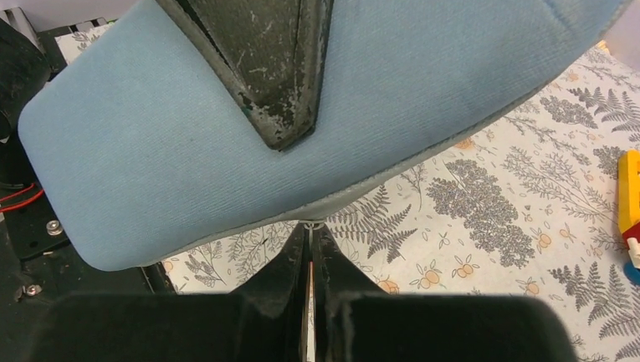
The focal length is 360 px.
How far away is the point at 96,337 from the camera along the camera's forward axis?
0.101ft

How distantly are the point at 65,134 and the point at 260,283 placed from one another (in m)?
0.082

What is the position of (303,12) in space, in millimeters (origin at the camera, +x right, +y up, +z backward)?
(-3, 35, -75)

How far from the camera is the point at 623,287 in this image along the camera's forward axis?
0.341 meters

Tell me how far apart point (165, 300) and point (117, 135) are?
0.088 metres

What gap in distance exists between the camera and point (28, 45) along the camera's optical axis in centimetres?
28.0

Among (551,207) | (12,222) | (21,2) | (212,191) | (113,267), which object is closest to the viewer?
(212,191)

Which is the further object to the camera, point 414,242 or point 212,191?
point 414,242

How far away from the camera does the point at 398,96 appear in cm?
7.7

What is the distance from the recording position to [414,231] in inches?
13.97

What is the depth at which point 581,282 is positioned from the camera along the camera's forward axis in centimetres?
34.0

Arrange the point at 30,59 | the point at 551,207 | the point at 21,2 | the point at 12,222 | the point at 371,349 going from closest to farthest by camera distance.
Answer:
the point at 371,349, the point at 30,59, the point at 12,222, the point at 551,207, the point at 21,2

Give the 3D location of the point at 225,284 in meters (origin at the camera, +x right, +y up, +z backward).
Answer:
(-0.081, -0.089, -0.307)

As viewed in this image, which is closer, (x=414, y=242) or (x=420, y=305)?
(x=420, y=305)

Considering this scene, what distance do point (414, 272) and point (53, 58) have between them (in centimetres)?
50.6

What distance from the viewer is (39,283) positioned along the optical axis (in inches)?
11.32

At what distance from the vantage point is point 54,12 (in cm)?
52.9

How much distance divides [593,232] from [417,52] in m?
0.407

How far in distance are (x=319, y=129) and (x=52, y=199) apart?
100mm

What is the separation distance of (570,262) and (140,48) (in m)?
0.404

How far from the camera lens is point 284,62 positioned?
0.258ft

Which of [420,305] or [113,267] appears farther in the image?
[113,267]

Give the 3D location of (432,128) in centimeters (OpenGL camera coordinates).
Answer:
(2.4, 1.1, -7.8)
